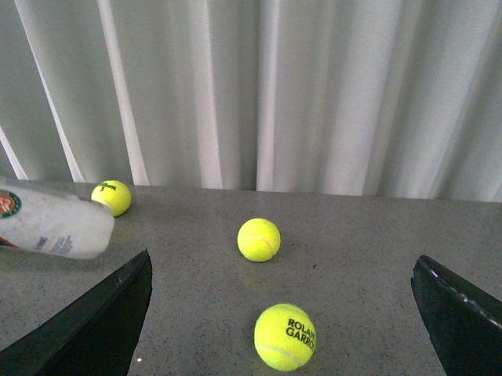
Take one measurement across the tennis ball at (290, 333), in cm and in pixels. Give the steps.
Actual size: about 6.4 cm
Edges: (257, 350), (311, 323)
Size in pixels = sqrt((311 - 257)^2 + (350 - 323)^2) = 60 px
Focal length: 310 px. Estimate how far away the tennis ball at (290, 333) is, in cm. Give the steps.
Distance = focal length * actual size / size in pixels = 310 * 6.4 / 60 = 33.1 cm
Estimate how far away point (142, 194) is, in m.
0.686
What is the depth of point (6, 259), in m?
0.502
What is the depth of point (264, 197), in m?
0.683
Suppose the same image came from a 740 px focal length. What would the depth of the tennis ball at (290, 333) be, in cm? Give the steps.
Distance = focal length * actual size / size in pixels = 740 * 6.4 / 60 = 78.9 cm
